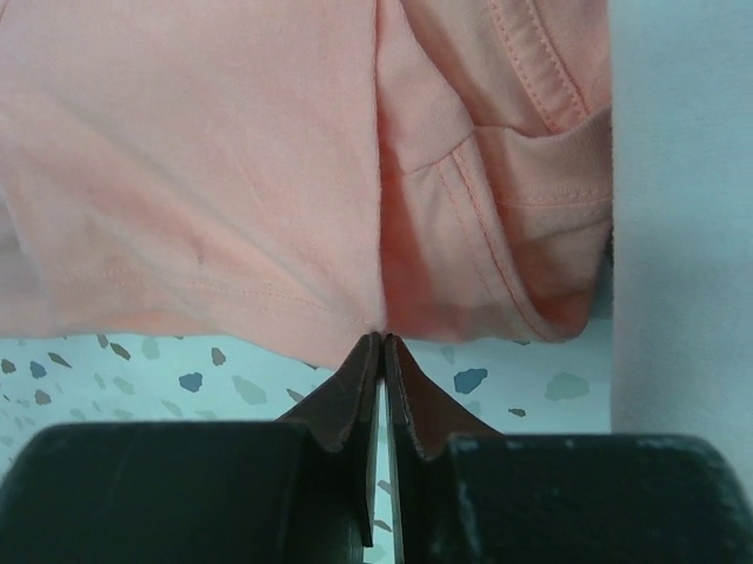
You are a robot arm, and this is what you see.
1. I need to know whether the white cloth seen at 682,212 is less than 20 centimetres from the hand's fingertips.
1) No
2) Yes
2) Yes
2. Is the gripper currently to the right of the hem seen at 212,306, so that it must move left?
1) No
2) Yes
2) Yes
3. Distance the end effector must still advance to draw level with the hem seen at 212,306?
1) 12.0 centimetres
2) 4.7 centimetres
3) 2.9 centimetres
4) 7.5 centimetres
3) 2.9 centimetres
